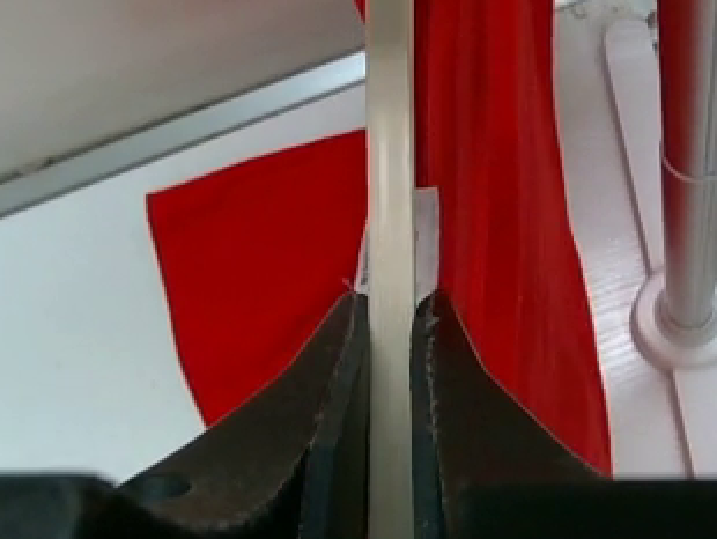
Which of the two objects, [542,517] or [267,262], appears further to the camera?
[267,262]

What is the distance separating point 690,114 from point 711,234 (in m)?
0.100

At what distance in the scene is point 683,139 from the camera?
0.242m

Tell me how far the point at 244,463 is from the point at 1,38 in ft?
1.680

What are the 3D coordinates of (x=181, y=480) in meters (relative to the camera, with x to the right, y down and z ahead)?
(-0.015, 0.018, 0.080)

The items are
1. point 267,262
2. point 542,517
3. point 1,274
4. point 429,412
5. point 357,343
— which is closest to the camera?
point 542,517

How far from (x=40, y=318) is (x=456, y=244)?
0.488 meters

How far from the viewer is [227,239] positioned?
0.578m

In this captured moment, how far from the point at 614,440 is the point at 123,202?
0.343 m

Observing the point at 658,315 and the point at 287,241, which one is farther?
the point at 287,241

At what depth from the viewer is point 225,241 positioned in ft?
1.895

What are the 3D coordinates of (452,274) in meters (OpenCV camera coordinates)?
(0.017, 0.001, 0.166)

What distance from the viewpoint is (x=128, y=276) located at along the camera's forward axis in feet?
1.950

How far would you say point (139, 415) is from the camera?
56.5 cm

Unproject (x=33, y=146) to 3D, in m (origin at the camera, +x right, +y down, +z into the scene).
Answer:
(-0.221, -0.084, 0.635)

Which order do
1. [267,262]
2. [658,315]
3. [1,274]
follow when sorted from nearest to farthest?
[658,315]
[267,262]
[1,274]

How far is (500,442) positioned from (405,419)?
26 mm

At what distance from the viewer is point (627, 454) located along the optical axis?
1.610 ft

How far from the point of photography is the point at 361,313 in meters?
0.132

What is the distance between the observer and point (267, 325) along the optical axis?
55.6 centimetres

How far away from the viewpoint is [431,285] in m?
0.155

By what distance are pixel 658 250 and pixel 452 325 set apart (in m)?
0.411

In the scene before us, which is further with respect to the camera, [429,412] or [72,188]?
[72,188]
